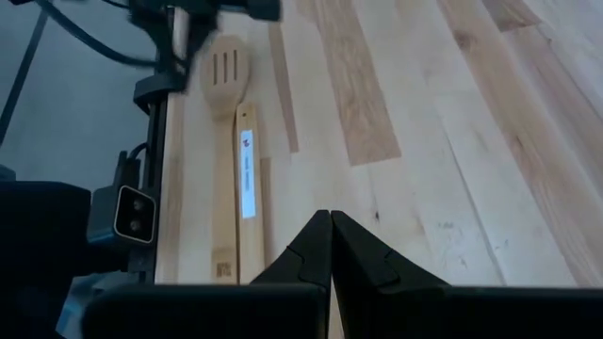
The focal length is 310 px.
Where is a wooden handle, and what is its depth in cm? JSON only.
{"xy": [252, 263], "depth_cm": 25.6}
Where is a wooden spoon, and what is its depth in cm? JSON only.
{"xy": [224, 79], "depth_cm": 34.3}
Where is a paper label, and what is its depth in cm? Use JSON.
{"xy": [248, 189], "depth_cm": 28.3}
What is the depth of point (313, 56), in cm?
33.9
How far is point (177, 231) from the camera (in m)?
0.28
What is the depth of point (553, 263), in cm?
21.8
